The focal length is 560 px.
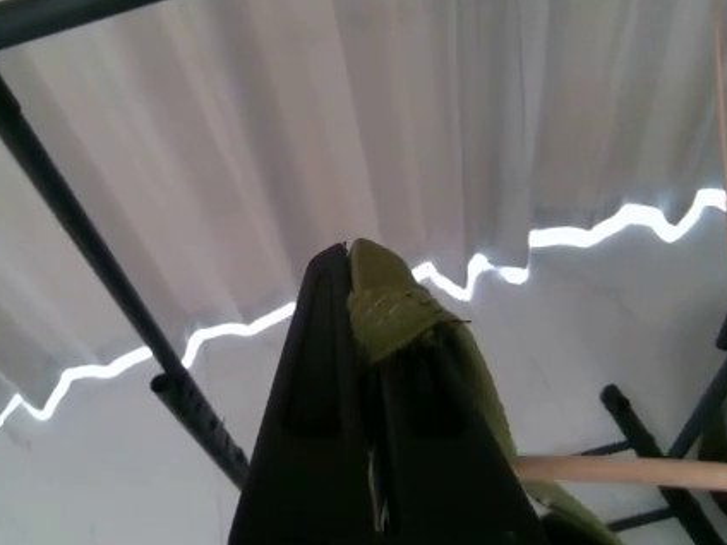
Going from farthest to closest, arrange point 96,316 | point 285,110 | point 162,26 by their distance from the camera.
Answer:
1. point 96,316
2. point 285,110
3. point 162,26

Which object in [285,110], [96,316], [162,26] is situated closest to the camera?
[162,26]

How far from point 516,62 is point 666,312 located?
2.342 ft

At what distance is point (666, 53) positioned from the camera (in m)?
1.164

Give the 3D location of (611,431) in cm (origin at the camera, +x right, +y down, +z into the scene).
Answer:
(52.2, 33.9, 123.0)

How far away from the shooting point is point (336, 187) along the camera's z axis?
1.280m

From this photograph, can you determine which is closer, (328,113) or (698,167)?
(328,113)

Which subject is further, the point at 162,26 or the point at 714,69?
the point at 714,69

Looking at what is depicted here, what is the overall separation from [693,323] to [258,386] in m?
1.045

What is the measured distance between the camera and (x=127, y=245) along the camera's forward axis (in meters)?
1.222

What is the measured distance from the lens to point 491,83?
1136mm

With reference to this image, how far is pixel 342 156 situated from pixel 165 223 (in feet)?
1.397

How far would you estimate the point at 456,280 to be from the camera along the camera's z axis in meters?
1.515

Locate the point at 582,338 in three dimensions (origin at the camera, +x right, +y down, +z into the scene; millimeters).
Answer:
(517, 159, 1383)

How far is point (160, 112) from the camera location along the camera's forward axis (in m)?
1.014

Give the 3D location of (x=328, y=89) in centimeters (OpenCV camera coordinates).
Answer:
(-7.1, -35.4, 107.8)

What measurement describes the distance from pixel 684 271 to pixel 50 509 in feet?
5.404

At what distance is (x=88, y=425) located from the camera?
53.87 inches

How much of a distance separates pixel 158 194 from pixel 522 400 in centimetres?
93.4

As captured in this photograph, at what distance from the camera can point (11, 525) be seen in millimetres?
1217

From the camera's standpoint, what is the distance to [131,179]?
1.109m

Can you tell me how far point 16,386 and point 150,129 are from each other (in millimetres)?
835

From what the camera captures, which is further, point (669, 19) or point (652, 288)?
point (652, 288)
